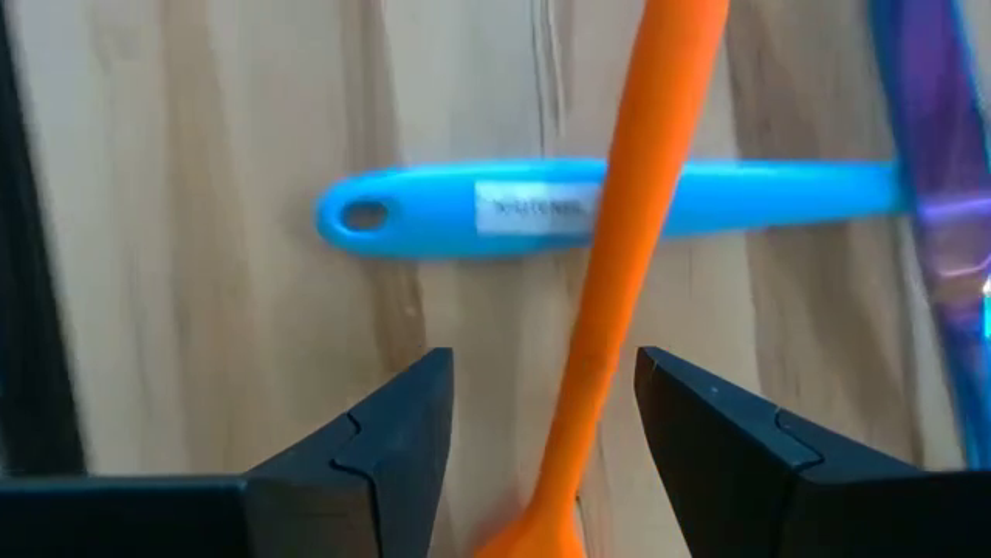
Imagine someone sliding the dark iridescent utensil at (920, 39) over to the orange spatula at (675, 47). Right or left, in the image?
left

From the camera's view, is the blue spoon at (497, 208) to the left of my hand?
yes

Which direction on screen, down or up, brings the blue spoon at (497, 208) to the orange spatula at (675, 47)?
up

